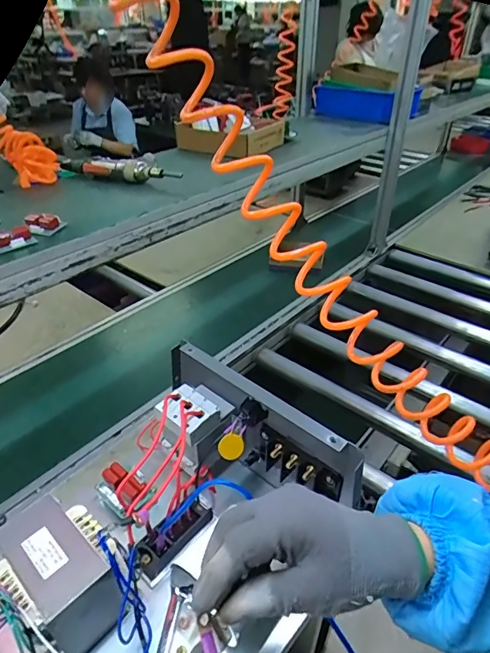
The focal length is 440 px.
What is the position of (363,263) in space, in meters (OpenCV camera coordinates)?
(0.386, -0.205, 1.419)

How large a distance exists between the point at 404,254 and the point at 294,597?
138.4 centimetres

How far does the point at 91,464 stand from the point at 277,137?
2.759 ft

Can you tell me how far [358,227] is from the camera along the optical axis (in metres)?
1.688

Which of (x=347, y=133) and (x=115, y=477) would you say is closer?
(x=115, y=477)

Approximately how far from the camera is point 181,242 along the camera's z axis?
1.364 metres

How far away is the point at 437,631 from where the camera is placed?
27.0cm

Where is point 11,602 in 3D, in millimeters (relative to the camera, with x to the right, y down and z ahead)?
(-176, 208, 328)

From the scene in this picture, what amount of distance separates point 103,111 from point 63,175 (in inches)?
69.37

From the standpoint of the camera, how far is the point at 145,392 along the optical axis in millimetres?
1117

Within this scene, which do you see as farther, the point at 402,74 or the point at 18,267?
the point at 402,74

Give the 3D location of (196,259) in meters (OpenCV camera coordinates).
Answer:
(-0.156, -0.219, 1.412)

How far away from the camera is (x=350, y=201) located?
175.9 centimetres

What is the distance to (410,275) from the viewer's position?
1329 mm

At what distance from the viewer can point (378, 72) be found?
4.201 feet

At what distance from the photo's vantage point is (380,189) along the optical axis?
1558mm

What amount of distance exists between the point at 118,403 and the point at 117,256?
1.587ft

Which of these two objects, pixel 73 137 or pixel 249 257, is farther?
pixel 73 137

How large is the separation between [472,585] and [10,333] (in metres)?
1.112

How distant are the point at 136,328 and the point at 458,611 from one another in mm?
971

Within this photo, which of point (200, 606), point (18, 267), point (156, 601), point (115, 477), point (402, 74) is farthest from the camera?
point (402, 74)

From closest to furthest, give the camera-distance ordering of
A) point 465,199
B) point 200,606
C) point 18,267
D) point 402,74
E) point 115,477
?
point 200,606, point 115,477, point 18,267, point 402,74, point 465,199

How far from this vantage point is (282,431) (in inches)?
16.88
